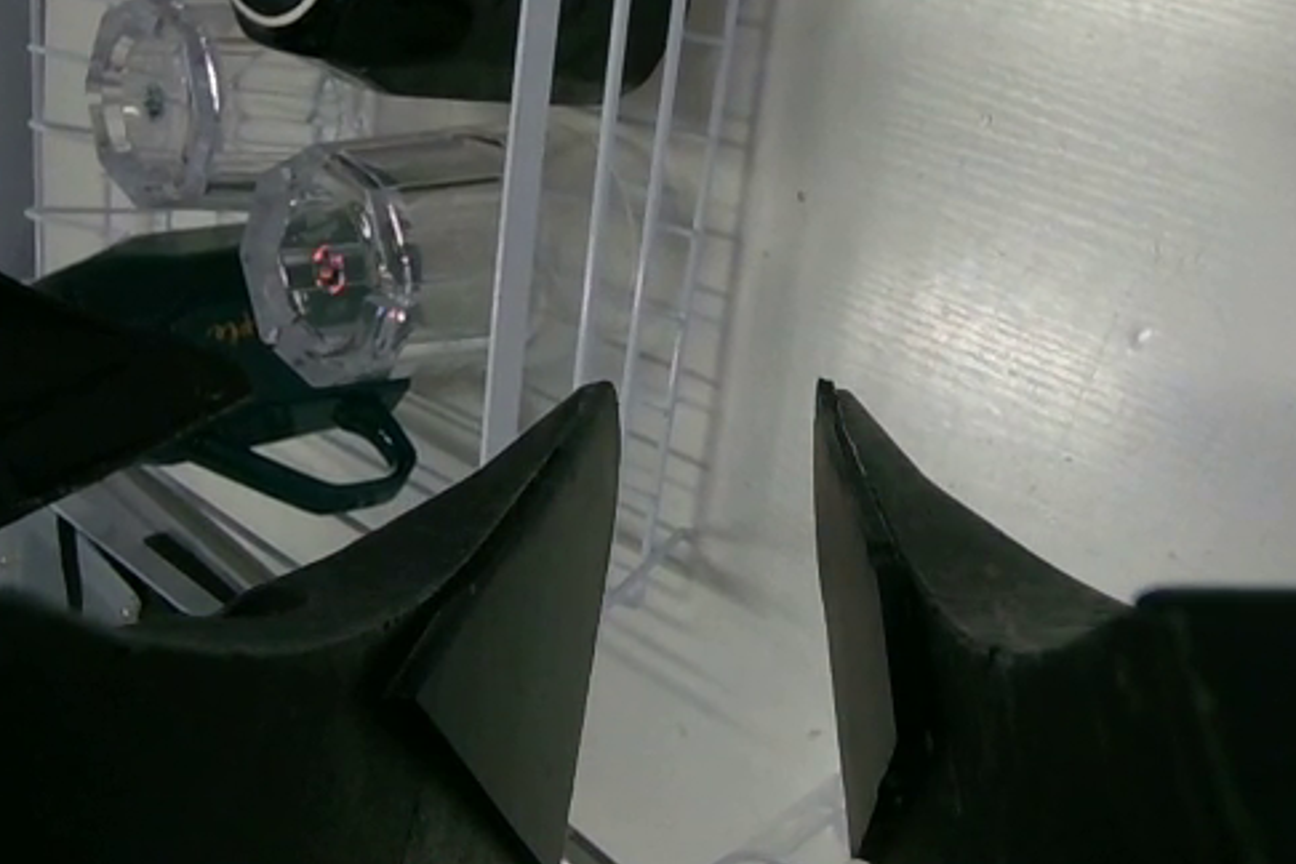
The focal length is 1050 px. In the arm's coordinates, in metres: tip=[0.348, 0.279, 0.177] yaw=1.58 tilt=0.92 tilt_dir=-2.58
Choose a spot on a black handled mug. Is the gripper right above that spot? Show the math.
Black handled mug: at (174, 284)
Spot straight below the gripper: (1081, 286)
Offset right in the picture ≈ -0.251 m
Offset up in the picture ≈ -0.006 m
Picture right, in the arm's axes = (cos(yaw), sin(yaw)) = (cos(1.58), sin(1.58)) = (-0.009, 1.000)
Picture up, in the arm's axes = (-sin(yaw), cos(yaw)) = (-1.000, -0.009)
Move = offset right × picture right + offset up × picture up = -0.251 × (-0.009, 1.000) + (-0.006) × (-1.000, -0.009) = (0.008, -0.251) m
New position = tip + move = (0.348, 0.279) + (0.008, -0.251) = (0.356, 0.028) m
Length of the move = √(0.008² + (-0.251)²) = 0.251 m
Lined up (within 0.02 m)? 0.251 ≥ 0.02, so no
